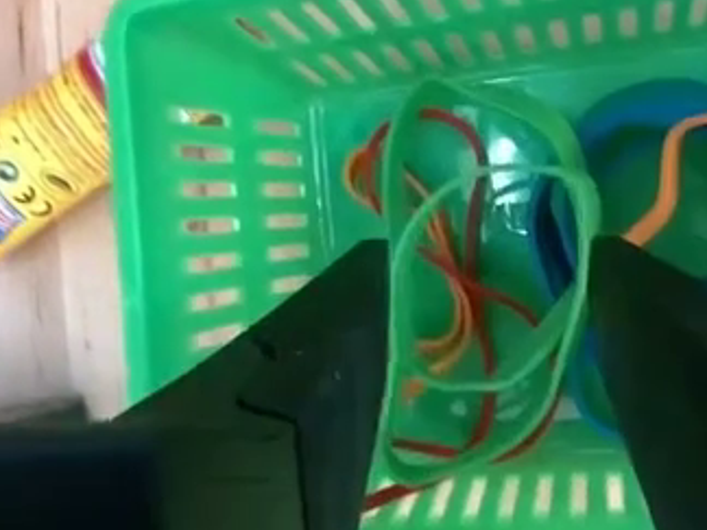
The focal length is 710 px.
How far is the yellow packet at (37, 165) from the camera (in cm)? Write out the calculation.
Actual span: about 2.8 cm
Opposite edges: (1, 110), (66, 208)
Span in pixels = sqrt((66 - 1)^2 + (208 - 110)^2) = 118 px
Depth = focal length * actual span / span in pixels = 710 * 2.8 / 118 = 16.8 cm
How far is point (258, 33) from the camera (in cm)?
13.7
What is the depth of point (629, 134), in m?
0.15
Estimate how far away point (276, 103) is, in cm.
16.1
